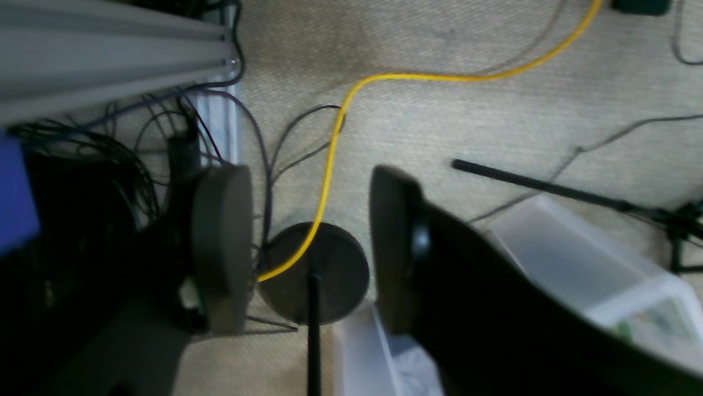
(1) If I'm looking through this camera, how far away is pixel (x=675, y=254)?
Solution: Somewhere near 80.2 centimeters.
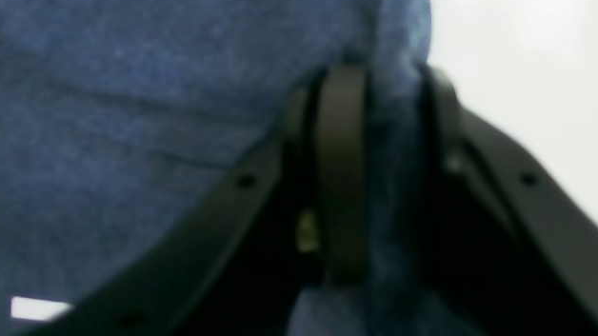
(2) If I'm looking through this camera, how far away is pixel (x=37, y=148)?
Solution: Somewhere near 15.3 centimeters.
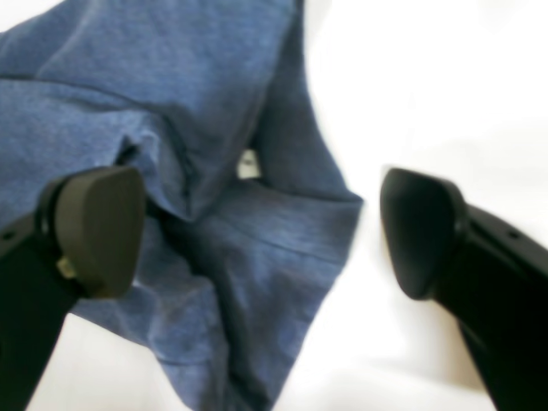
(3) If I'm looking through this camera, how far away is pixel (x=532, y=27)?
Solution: Somewhere near 11.6 centimeters.
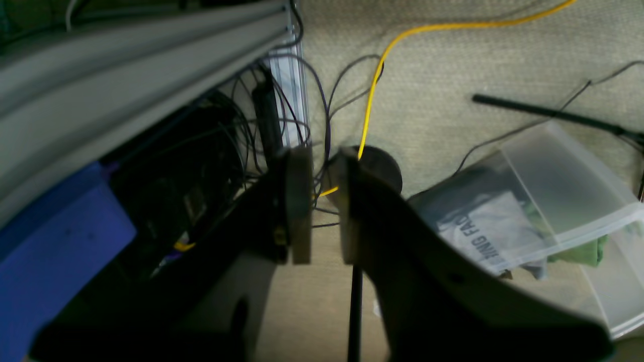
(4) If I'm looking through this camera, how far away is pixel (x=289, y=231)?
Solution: Somewhere near 9.6 centimeters.
